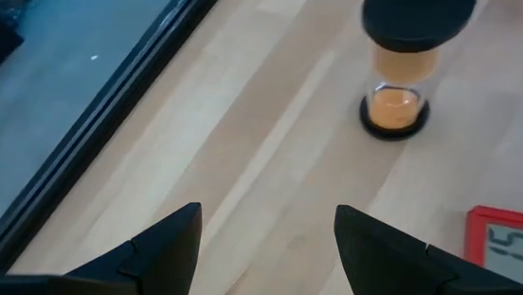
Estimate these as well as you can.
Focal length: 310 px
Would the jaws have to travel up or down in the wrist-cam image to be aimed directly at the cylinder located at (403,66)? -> up
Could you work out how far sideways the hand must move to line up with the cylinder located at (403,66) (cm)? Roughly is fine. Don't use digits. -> seven centimetres to the right
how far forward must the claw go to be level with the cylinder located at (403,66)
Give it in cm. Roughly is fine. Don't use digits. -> seven centimetres
